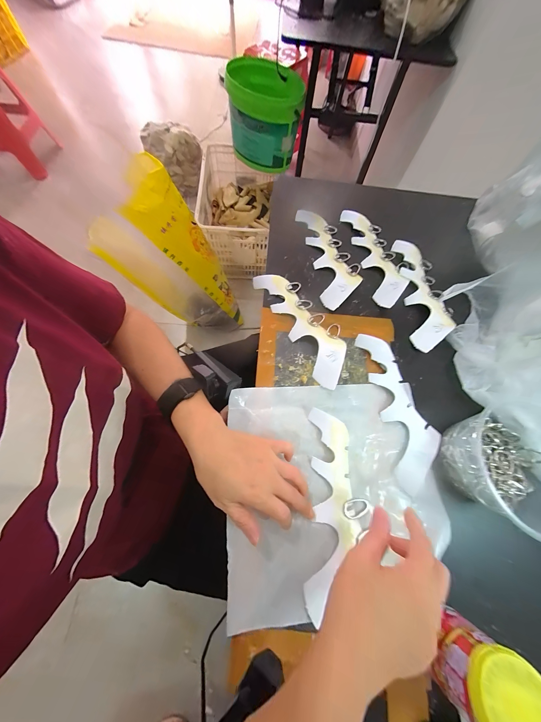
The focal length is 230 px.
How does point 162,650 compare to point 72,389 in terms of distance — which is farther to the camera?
point 162,650

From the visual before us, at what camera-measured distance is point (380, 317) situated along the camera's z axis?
1.306 ft

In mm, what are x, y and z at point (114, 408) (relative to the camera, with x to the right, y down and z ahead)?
(-167, 50, 249)

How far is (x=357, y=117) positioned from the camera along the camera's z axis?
1.019 metres

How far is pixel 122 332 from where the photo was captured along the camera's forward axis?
0.292 metres

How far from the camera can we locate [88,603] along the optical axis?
92.5 cm

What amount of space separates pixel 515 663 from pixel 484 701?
0.138 feet

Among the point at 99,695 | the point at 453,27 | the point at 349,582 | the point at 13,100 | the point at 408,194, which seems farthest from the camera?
the point at 13,100

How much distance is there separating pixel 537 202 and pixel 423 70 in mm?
937

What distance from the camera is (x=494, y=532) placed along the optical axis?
431 mm

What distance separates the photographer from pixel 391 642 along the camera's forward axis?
0.169 m

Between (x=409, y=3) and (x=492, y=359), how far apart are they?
1.206m

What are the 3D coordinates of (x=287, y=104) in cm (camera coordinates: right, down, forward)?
(6.7, -103.8, 94.4)

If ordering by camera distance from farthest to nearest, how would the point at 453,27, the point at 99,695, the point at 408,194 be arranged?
the point at 453,27 → the point at 99,695 → the point at 408,194

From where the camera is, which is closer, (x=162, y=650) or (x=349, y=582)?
(x=349, y=582)

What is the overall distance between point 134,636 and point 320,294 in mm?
1357

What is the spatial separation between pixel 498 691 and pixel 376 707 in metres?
0.130

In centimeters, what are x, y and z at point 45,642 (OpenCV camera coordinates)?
(-79.3, 98.9, 82.0)

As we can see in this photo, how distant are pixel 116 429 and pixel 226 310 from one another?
0.878 metres

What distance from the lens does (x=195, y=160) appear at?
1360mm

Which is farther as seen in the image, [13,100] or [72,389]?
[13,100]

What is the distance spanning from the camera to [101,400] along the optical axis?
22.9 centimetres

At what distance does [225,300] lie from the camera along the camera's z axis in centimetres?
102.3
